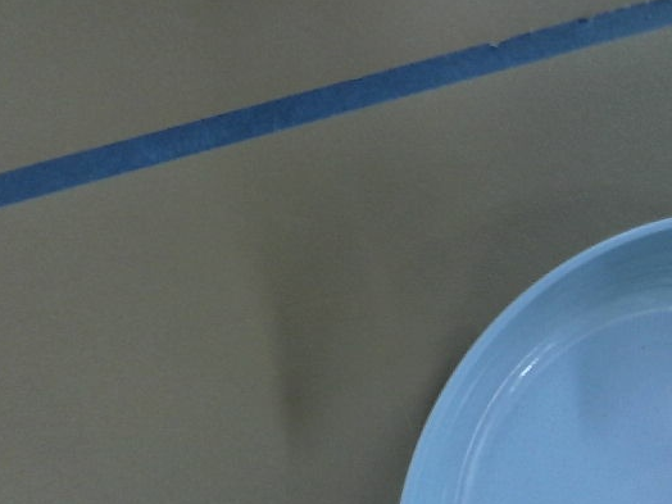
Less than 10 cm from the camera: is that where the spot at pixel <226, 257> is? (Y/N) N
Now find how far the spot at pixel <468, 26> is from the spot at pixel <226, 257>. Straight line: 10.6 cm.
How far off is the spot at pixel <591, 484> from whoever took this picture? The spot at pixel <591, 484> sits about 18.2 cm away.
